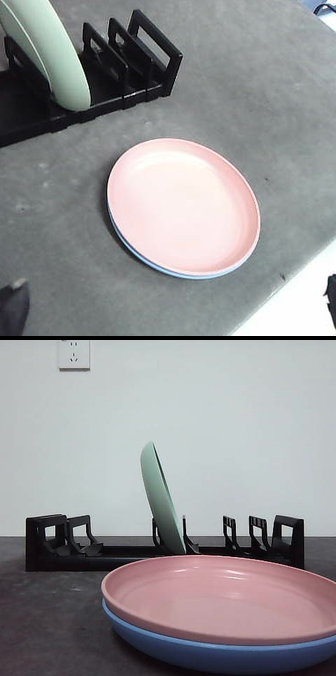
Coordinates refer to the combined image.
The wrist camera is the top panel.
**Question:** Across and up/down, how far is the green plate at 41,43 from where the TCP is pointing? (Unit: centimeters)
**Answer:** Left 14.4 centimetres, then up 7.1 centimetres.

**Question:** how much to nudge the hand left or right for the pink plate at 183,206
(Unit: centimeters)
**Answer:** Right 0.4 centimetres.

**Question:** If the end effector travels 20 centimetres straight along where it's pointed, does it stop short of the pink plate at 183,206? (Y/N)
**Answer:** Y.

**Question:** Tell me whether the jaws would still fall short of the green plate at 41,43 once pushed 20 centimetres along their axis. (Y/N)
**Answer:** Y.

